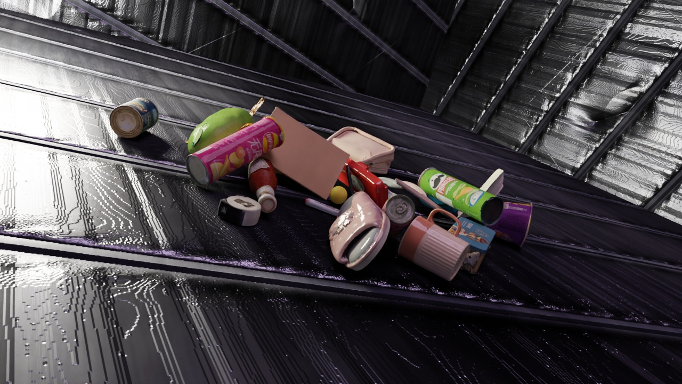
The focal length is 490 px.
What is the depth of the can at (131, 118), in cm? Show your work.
Opposite edges: (112, 129), (156, 107)
Actual span ≈ 11.4 cm
Span in pixels = √((156 − 112)² + (129 − 107)²) = 49 px
Depth = focal length × actual span / span in pixels = 490 × 11.4 / 49 = 114.0 cm
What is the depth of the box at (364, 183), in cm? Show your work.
Opposite edges: (343, 168), (388, 196)
Actual span ≈ 12.9 cm
Span in pixels = √((388 − 343)² + (196 − 168)²) = 53 px
Depth = focal length × actual span / span in pixels = 490 × 12.9 / 53 = 119.3 cm
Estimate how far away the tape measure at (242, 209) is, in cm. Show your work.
Opposite edges: (217, 210), (261, 210)
Actual span ≈ 7.7 cm
Span in pixels = 261 − 217 = 44 px
Depth = focal length × actual span / span in pixels = 490 × 7.7 / 44 = 85.8 cm
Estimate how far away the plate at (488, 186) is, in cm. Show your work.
Opposite edges: (501, 169), (460, 216)
Actual span ≈ 16.0 cm
Span in pixels = √((501 − 460)² + (216 − 169)²) = 62 px
Depth = focal length × actual span / span in pixels = 490 × 16.0 / 62 = 126.5 cm
